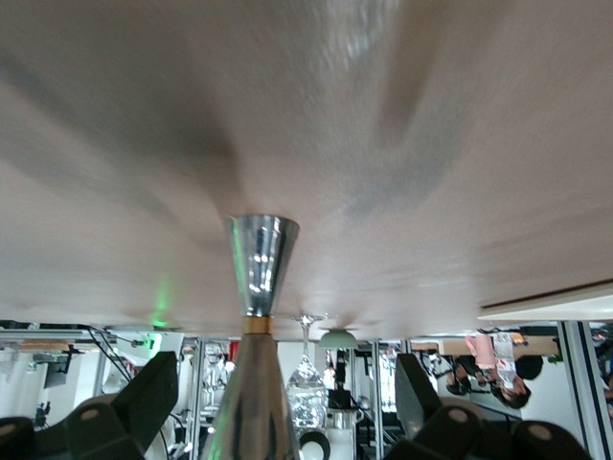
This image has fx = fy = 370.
If I'm looking through this camera, how far away is the surface at [330, 152]? Measure in cm. Roughly is fine.
Answer: 12 centimetres
Based on this photo, what's the distance between the surface at [456, 233] and the surface at [404, 445]? Measure in cm. Roughly is fine.
Answer: 15 centimetres
camera to the surface at [18, 444] distance pls
Measure in cm. Roughly is fine.
Answer: 9 centimetres
I'd like the distance from the camera to the surface at [524, 104]. Measure in cm. Roughly is fine.
Answer: 10 centimetres
